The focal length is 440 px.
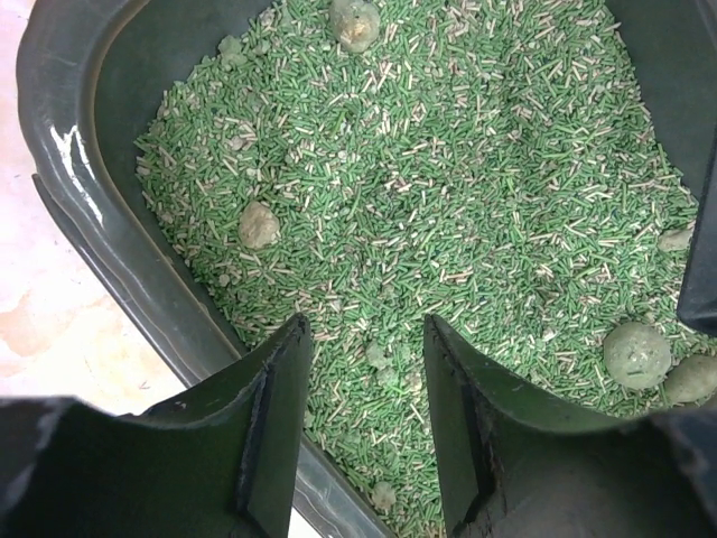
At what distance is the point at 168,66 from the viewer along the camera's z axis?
7.11 inches

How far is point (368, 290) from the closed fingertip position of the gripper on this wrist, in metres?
0.06

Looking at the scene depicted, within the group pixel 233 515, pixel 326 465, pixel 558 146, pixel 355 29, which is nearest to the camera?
pixel 233 515

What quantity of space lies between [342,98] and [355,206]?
0.05 meters

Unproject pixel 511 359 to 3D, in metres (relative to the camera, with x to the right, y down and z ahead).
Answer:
(0.077, 0.047, 0.229)

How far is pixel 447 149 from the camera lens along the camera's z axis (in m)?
0.20

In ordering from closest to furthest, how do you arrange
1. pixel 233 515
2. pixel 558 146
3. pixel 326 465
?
pixel 233 515 → pixel 326 465 → pixel 558 146

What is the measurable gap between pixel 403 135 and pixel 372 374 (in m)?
0.12

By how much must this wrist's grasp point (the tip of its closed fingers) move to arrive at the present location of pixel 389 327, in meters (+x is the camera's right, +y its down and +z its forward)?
(0.011, 0.009, 0.065)

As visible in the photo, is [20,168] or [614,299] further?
[614,299]

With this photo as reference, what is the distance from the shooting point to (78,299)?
0.684 ft

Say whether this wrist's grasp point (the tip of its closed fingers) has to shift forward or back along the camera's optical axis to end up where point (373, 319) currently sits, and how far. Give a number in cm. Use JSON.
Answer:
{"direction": "forward", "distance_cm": 6.3}

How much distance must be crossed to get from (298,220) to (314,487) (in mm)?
110

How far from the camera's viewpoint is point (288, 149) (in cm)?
19.7

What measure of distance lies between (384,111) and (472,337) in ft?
0.38

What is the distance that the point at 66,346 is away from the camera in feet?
0.69

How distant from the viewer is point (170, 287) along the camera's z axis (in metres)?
0.12

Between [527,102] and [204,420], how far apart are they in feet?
0.69

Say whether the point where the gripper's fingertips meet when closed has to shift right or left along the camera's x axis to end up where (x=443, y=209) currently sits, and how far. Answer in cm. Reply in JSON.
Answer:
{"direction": "right", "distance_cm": 3.6}

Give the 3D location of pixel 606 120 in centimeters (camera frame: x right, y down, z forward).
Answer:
(12.3, -7.6, 22.1)

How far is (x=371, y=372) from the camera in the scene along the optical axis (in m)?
0.22

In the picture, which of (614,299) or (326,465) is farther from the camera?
(614,299)

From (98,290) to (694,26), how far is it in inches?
11.11

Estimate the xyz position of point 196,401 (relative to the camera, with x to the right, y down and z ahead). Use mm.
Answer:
(-30, 24, 79)

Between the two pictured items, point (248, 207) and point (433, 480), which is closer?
point (248, 207)

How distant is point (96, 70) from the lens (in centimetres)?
10.3

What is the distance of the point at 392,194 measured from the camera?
202 mm
